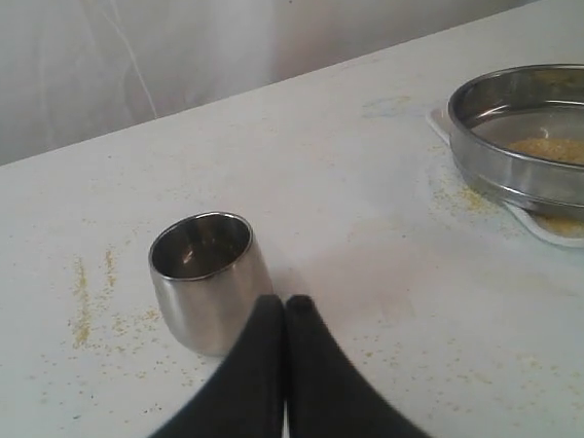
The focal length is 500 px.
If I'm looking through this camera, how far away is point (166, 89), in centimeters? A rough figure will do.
Its depth is about 76 centimeters.
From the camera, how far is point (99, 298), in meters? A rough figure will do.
It's about 0.40 meters away.
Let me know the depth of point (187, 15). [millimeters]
Estimated at 717 millimeters.
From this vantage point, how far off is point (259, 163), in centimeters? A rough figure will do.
Looks like 54 centimeters.
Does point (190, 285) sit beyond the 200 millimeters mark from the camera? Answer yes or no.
Yes.
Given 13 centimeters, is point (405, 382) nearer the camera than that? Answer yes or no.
No.
